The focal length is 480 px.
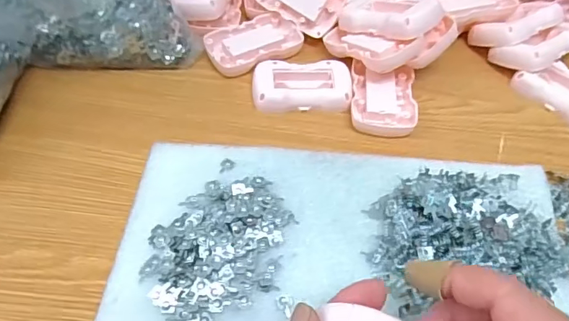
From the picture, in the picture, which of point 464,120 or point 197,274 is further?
point 464,120

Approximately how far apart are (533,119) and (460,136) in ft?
0.251

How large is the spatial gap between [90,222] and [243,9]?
0.863ft

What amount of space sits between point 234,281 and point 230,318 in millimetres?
23

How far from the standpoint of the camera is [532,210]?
0.349 m

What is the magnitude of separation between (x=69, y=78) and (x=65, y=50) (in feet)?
0.082

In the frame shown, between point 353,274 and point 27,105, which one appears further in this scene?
point 27,105

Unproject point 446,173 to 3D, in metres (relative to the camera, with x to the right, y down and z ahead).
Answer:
(0.122, 0.010, 0.362)

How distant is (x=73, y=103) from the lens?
42.4 centimetres

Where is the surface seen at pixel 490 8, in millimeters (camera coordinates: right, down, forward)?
(199, -146, 464)

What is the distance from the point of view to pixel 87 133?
0.402 m

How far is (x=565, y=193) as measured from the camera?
367mm

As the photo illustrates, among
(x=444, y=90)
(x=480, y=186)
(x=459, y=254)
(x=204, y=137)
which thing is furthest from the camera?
(x=444, y=90)

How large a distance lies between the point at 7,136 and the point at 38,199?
75 millimetres

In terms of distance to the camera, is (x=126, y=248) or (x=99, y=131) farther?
(x=99, y=131)

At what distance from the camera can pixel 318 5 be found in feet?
1.519

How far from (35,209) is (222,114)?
0.531 ft

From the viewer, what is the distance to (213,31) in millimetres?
459

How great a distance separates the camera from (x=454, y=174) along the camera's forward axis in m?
0.362

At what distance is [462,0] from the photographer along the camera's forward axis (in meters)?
0.476

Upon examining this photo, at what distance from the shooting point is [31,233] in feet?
1.126

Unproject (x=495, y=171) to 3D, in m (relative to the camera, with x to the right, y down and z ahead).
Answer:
(0.162, 0.009, 0.369)

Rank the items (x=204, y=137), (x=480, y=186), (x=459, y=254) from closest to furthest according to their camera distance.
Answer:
(x=459, y=254)
(x=480, y=186)
(x=204, y=137)
